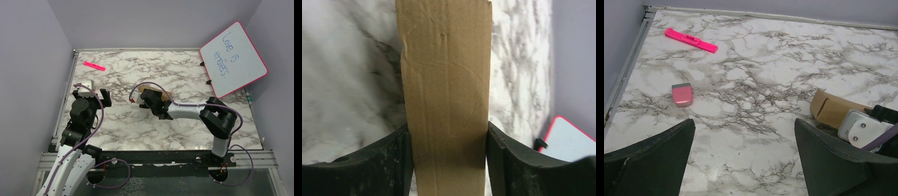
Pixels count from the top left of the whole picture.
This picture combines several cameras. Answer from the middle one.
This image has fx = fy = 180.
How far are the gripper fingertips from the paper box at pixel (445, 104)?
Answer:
40 millimetres
